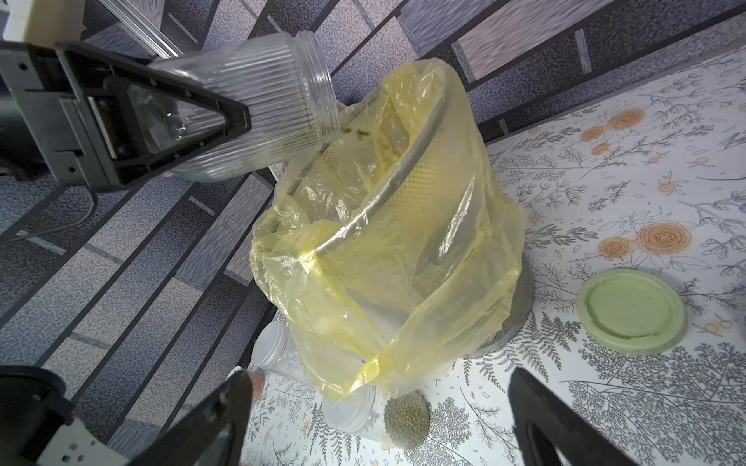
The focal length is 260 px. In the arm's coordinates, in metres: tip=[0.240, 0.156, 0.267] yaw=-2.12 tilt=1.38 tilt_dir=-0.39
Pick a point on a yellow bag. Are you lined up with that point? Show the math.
Yellow bag: at (403, 262)
Where the gripper would land if lowered vertically: below the picture
Offset right in the picture ≈ -0.008 m
Offset up in the picture ≈ 0.090 m
Picture right, in the arm's axes = (cos(yaw), sin(yaw)) = (cos(-2.12), sin(-2.12)) = (-0.522, -0.853)
Picture up, in the arm's axes = (-sin(yaw), cos(yaw)) = (0.853, -0.522)
Move = offset right * picture right + offset up * picture up = -0.008 * (-0.522, -0.853) + 0.090 * (0.853, -0.522) = (0.081, -0.040) m
Goal = tip + move = (0.240, 0.156) + (0.081, -0.040) = (0.321, 0.116) m
Length of the move = sqrt(0.081^2 + (-0.040)^2) = 0.090 m
Lined up (within 0.02 m)? 0.090 >= 0.02, so no
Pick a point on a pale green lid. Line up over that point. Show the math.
Pale green lid: at (631, 311)
Where the gripper would land if lowered vertically: below the picture
Offset right in the picture ≈ 0.119 m
Offset up in the picture ≈ 0.113 m
Picture right, in the arm's axes = (cos(yaw), sin(yaw)) = (cos(-2.12), sin(-2.12)) = (-0.522, -0.853)
Picture up, in the arm's axes = (-sin(yaw), cos(yaw)) = (0.853, -0.522)
Move = offset right * picture right + offset up * picture up = 0.119 * (-0.522, -0.853) + 0.113 * (0.853, -0.522) = (0.034, -0.160) m
Goal = tip + move = (0.240, 0.156) + (0.034, -0.160) = (0.274, -0.004) m
Length of the move = sqrt(0.034^2 + (-0.160)^2) = 0.164 m
Already lined up (within 0.02 m)? 0.164 >= 0.02, so no
